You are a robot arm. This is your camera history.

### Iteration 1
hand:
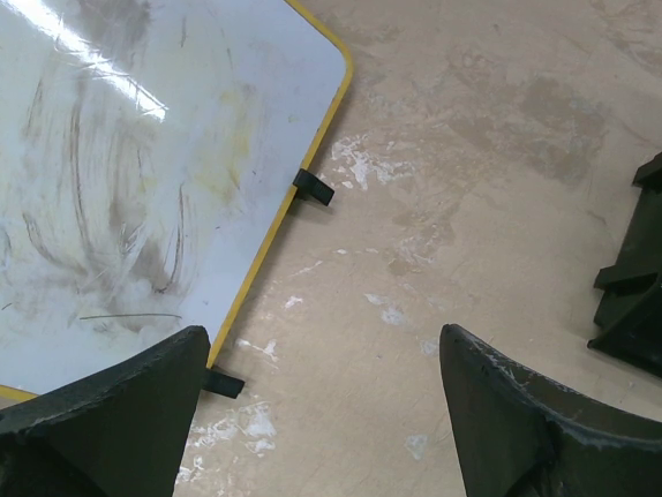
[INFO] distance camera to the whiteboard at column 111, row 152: 0.262 metres
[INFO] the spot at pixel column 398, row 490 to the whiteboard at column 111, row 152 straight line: 0.285 metres
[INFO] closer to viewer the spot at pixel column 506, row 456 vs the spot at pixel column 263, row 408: the spot at pixel column 506, row 456

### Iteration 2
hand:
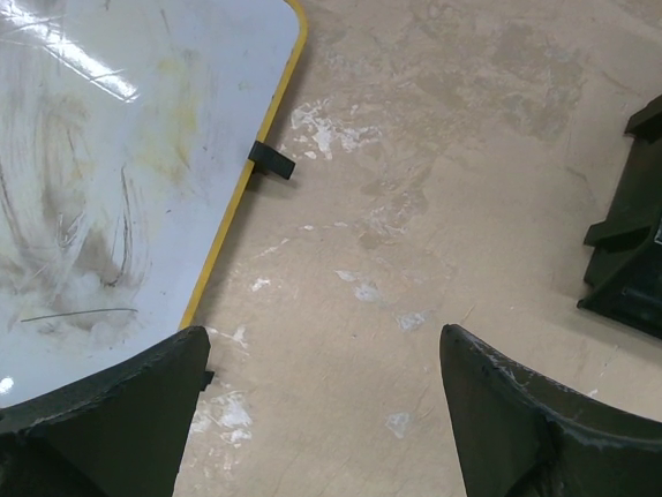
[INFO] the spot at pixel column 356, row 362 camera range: 0.305 metres
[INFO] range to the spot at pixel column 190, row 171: 0.278 metres
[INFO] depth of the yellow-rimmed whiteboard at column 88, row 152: 0.248 metres

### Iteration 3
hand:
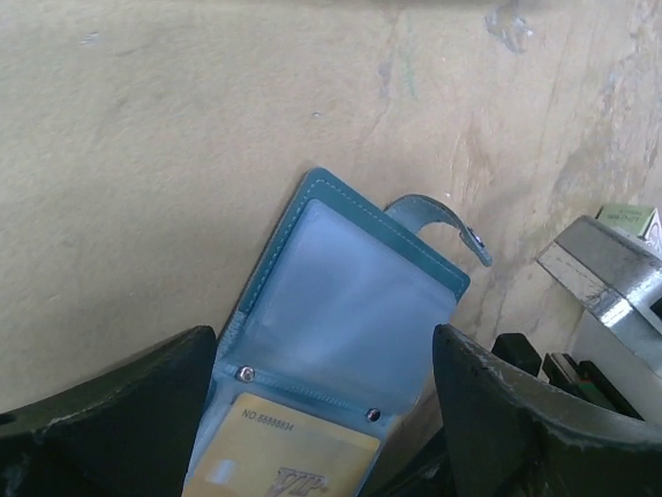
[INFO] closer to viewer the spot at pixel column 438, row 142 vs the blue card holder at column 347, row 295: the blue card holder at column 347, row 295
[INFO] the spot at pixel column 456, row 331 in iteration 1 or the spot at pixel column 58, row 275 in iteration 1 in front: the spot at pixel column 456, row 331 in iteration 1

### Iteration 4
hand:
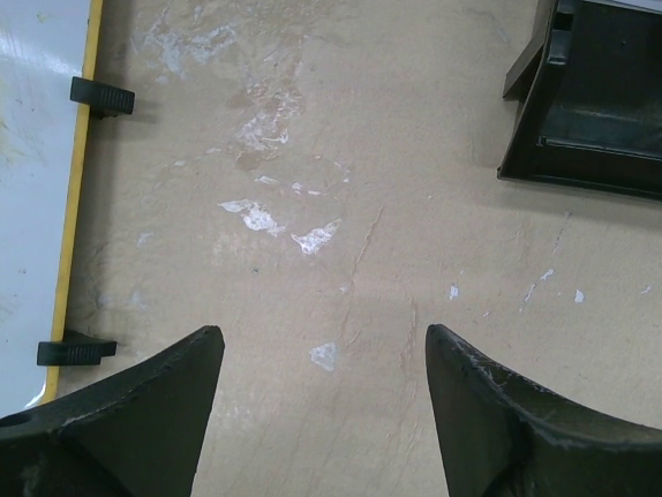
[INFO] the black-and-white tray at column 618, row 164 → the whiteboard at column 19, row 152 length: 0.308 metres
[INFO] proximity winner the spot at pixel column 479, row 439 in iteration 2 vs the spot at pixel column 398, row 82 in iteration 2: the spot at pixel column 479, row 439 in iteration 2
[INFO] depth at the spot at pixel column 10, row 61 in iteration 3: 0.111 metres
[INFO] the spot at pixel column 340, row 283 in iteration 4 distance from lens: 0.268 metres
